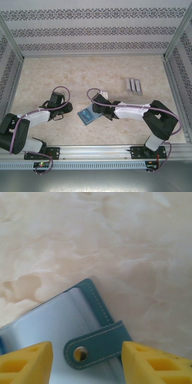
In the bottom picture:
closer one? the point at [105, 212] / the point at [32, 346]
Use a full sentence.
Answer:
Comparing the point at [105, 212] with the point at [32, 346], the nearer to the camera is the point at [32, 346].
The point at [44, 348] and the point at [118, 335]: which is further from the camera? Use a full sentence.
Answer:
Comparing how far the point at [44, 348] and the point at [118, 335] are from the camera, the farther is the point at [118, 335].
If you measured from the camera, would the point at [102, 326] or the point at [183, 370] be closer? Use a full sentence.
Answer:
Between the point at [102, 326] and the point at [183, 370], the lens is nearest to the point at [183, 370].
